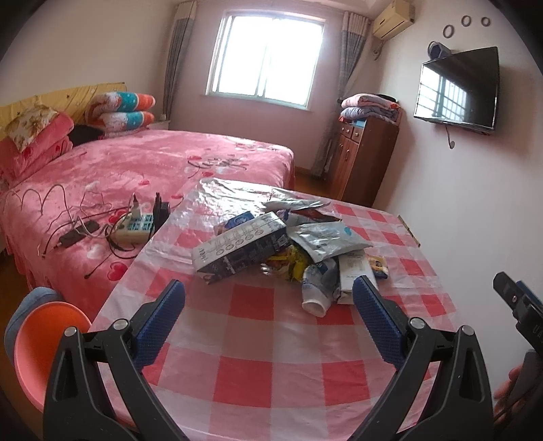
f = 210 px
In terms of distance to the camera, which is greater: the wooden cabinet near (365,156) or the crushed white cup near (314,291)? the wooden cabinet
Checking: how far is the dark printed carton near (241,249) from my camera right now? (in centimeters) Looks like 25.9 centimeters.
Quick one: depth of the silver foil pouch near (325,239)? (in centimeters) It's 32.1 centimeters away.
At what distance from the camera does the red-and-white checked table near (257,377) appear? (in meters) It's about 0.170 meters away.
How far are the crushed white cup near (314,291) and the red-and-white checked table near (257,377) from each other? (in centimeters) Looks like 12.9 centimeters.
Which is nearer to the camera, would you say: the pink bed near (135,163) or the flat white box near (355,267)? I'd say the flat white box.
